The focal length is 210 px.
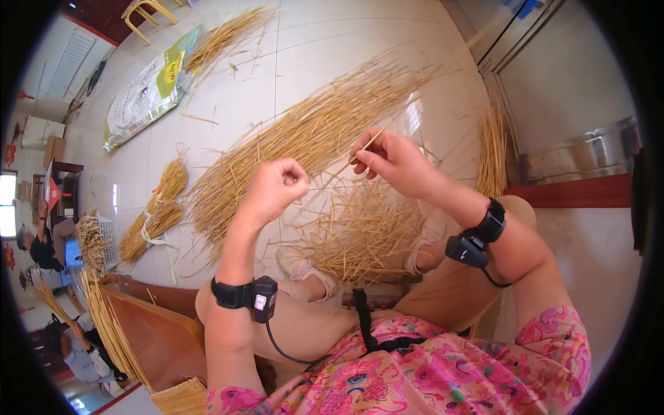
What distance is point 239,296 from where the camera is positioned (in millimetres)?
261

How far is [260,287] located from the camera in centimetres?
26.1

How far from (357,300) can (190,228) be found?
73.5 centimetres

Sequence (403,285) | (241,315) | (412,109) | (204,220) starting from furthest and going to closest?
(412,109) > (204,220) > (403,285) > (241,315)

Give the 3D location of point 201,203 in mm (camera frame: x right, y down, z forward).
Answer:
(-499, 4, 759)

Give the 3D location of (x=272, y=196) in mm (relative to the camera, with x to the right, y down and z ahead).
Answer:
(-68, -7, 273)

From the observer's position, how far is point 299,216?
72.4 cm

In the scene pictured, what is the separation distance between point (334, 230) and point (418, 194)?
1.535 ft

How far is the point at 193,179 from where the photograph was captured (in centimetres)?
78.7

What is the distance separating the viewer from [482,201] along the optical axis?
0.214 metres

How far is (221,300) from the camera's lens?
0.249 metres

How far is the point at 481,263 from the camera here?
23.1 centimetres

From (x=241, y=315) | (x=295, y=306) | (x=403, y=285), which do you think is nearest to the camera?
(x=241, y=315)

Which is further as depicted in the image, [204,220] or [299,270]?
[204,220]

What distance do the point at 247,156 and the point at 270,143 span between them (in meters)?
0.100

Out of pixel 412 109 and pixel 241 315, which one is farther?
pixel 412 109

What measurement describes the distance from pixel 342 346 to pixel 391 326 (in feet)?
0.349

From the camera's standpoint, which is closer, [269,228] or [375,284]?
[375,284]

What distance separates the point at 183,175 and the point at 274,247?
19.37 inches

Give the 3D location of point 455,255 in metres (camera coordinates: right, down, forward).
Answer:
(0.171, 0.069, 0.233)

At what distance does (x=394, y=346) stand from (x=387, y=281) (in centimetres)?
37.8

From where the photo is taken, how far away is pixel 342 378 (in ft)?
0.694

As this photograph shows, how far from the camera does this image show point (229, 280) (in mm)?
259
